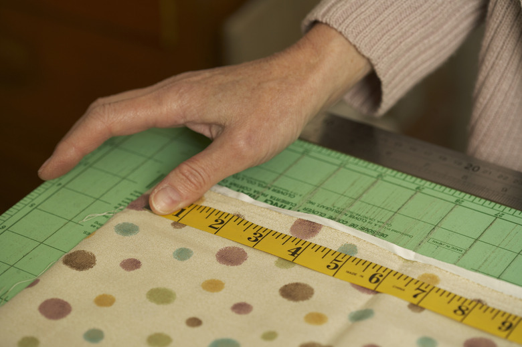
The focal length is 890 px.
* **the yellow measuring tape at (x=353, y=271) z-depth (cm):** 50.4
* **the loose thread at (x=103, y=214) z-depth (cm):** 55.8
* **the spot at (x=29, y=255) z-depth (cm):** 52.9
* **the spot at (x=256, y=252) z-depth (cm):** 51.7
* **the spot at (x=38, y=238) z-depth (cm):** 54.2
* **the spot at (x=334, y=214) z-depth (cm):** 55.3
